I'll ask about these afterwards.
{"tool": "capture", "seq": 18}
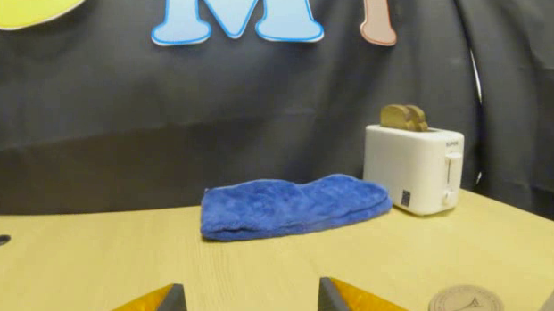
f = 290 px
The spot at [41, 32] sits 16 in from the camera.
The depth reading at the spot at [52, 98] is 18 in.
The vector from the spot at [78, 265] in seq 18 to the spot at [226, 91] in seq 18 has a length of 18 in.
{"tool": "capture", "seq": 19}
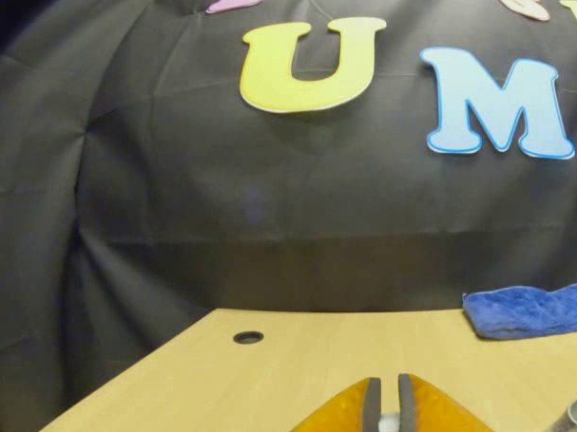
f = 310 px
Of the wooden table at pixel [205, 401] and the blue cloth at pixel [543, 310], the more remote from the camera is the blue cloth.
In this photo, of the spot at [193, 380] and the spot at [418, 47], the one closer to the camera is the spot at [193, 380].
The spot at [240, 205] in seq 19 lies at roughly 26 in from the camera.
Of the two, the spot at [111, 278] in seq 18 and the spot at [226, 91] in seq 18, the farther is the spot at [226, 91] in seq 18.
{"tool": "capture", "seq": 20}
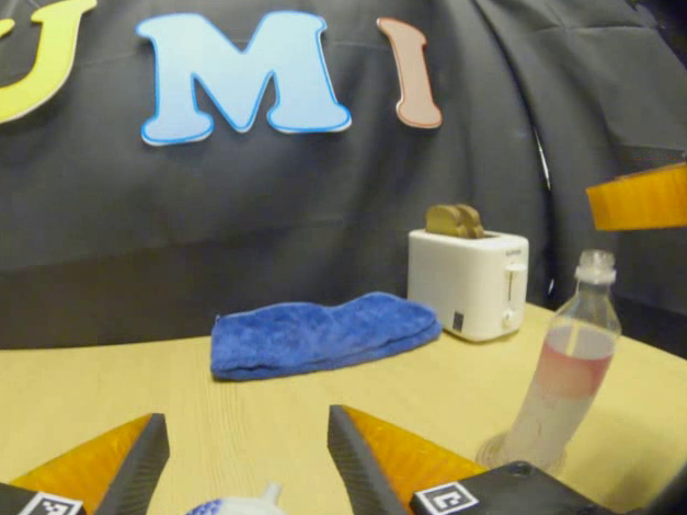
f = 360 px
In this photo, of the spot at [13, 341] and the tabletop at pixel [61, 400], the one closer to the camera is the tabletop at pixel [61, 400].
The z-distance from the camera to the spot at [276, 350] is 19 in.
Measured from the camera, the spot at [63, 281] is 18 in away.
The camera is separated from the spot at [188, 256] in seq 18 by 15 in.
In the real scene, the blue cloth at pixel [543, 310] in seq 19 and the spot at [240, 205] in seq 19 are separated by 27 in, point to point.
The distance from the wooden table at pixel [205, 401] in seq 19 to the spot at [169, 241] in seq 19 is 18 in.
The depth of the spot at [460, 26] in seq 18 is 26 in.
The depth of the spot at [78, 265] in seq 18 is 13 in.
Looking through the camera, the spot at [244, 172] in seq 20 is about 22 in away.
